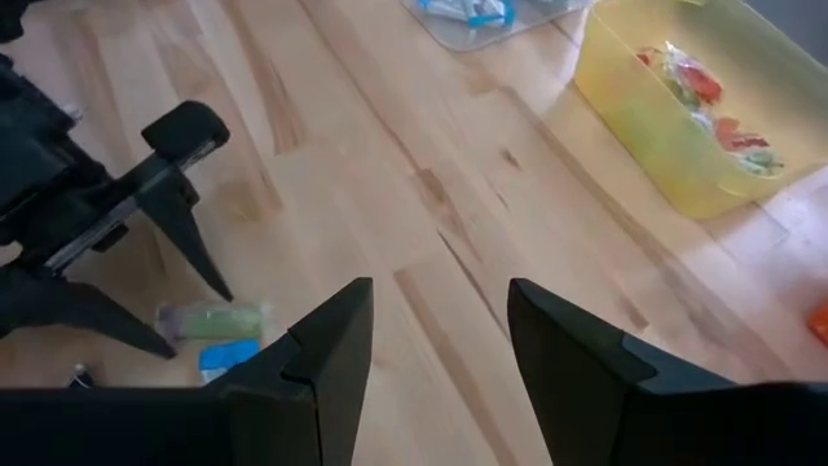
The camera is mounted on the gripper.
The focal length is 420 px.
The horizontal and vertical correction to target the yellow tub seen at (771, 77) is 27.3cm right and 5.6cm up.
Moving straight along its axis, the tool tip reaches the level of the yellow tub after 25.5cm.
